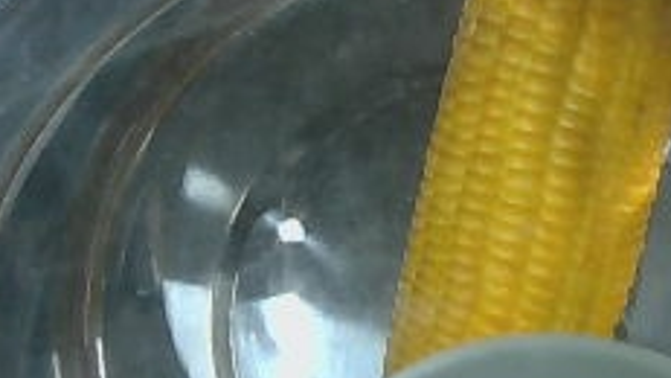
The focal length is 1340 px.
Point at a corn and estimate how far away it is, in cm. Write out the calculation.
Location: (570, 47)
Edge pixels: (432, 143), (652, 198)
Span in the image = √((652 − 432)² + (198 − 143)²) = 227 px
True span ≈ 4.8 cm
Depth = focal length × true span / span in the image = 1340 × 4.8 / 227 = 28.3 cm
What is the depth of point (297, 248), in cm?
32.3
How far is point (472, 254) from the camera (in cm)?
28.1
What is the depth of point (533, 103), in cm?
27.5
